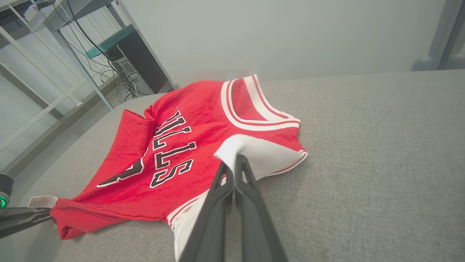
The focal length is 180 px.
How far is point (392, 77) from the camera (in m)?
0.261
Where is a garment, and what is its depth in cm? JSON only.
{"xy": [152, 179], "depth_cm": 26.0}
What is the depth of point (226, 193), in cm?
7.4
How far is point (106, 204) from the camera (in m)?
0.254
